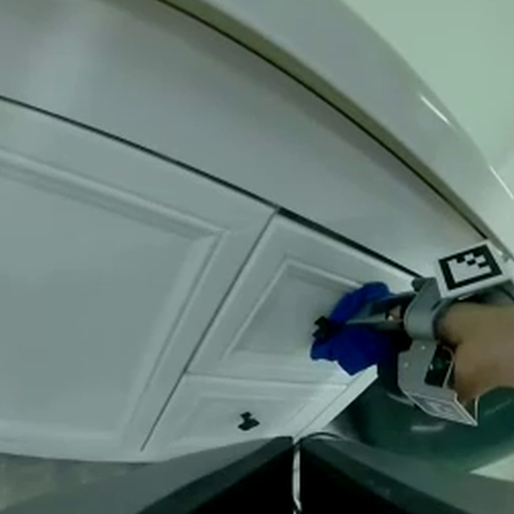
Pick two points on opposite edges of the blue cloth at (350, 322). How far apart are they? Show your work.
Physical span ≈ 9.0 cm
Opposite edges: (346, 293), (358, 372)
Span in pixels = √((358 − 346)² + (372 − 293)²) = 80 px
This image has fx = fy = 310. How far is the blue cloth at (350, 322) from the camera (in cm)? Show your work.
Depth = focal length × physical span ÷ span in pixels = 310 × 9.0 ÷ 80 = 34.9 cm
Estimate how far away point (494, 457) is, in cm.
69.8
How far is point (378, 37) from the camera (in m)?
0.15
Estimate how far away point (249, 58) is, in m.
0.17
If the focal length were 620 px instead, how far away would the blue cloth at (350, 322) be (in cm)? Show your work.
Depth = focal length × physical span ÷ span in pixels = 620 × 9.0 ÷ 80 = 69.8 cm
